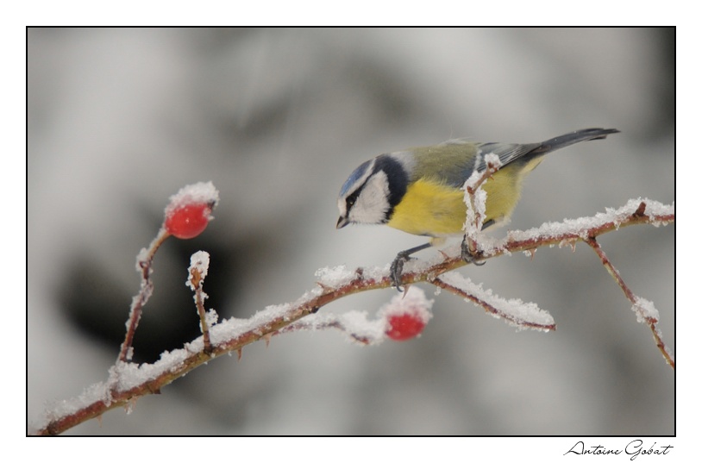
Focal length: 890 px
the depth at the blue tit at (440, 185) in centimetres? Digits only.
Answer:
38.0
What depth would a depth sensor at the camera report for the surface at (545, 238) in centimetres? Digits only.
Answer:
29.2
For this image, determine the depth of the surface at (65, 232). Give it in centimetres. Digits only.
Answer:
41.2
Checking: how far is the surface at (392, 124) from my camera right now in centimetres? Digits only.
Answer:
46.2
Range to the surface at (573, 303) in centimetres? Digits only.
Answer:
45.6
